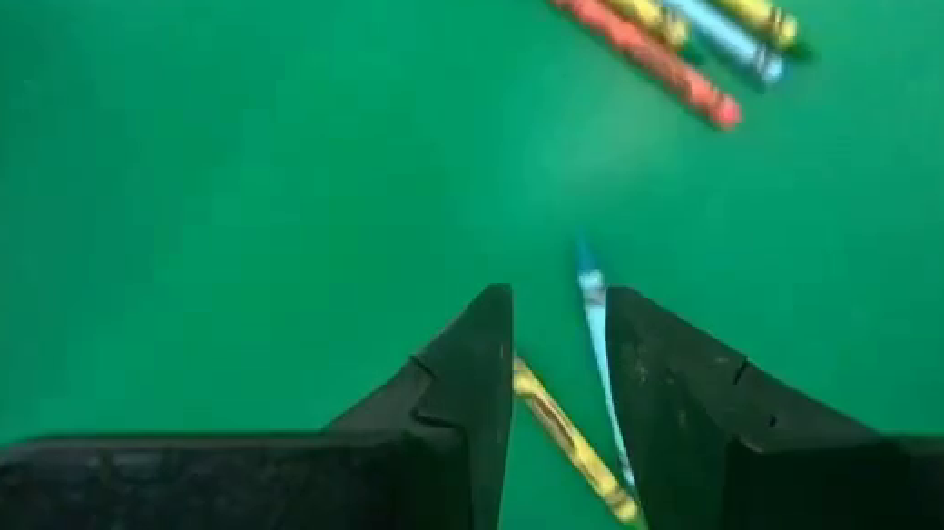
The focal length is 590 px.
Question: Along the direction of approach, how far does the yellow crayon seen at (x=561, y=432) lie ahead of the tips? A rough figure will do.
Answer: Around 7 cm.

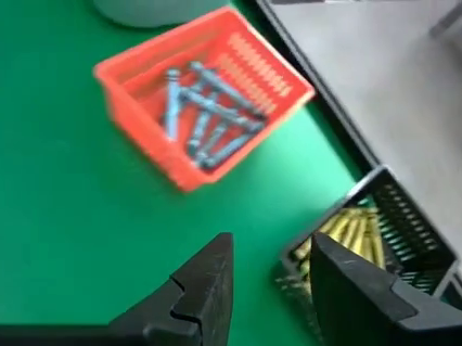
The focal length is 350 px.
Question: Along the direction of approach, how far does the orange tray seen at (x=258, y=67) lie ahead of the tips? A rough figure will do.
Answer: Around 26 cm.

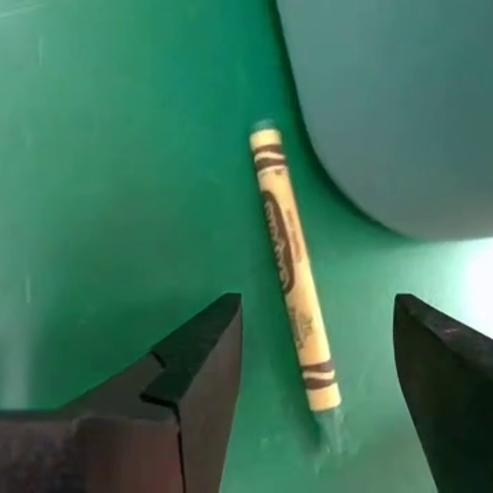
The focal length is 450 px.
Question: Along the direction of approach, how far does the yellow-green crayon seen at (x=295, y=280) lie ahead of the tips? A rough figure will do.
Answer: Around 1 cm.

